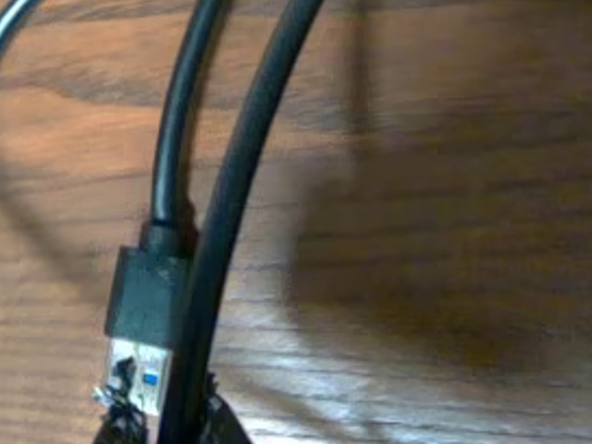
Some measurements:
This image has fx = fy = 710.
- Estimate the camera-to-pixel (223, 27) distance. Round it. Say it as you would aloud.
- five inches
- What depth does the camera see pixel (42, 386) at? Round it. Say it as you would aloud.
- six inches
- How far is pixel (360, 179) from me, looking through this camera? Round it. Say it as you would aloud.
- five inches
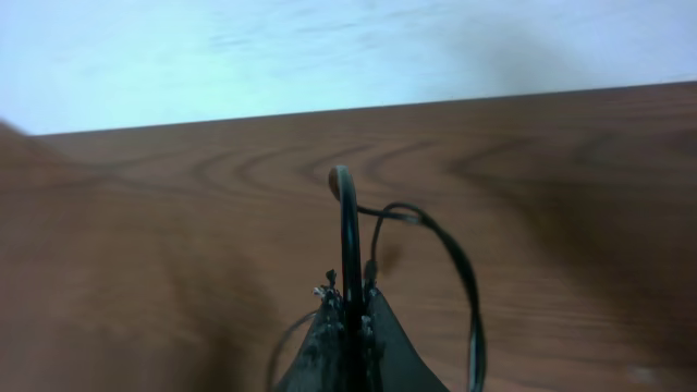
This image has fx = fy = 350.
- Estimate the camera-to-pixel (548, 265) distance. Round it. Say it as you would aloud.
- fourteen inches
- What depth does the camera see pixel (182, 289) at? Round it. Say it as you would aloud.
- nineteen inches
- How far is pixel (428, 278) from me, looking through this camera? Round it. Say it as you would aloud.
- fifteen inches
